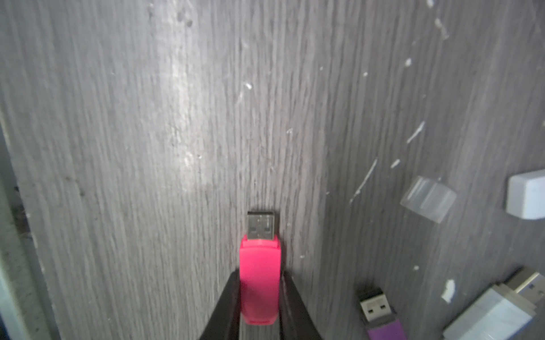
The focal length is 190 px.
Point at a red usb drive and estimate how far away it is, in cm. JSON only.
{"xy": [260, 244], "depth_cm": 8.2}
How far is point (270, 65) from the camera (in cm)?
7.2
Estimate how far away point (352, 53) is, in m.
0.070
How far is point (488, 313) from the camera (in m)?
0.088
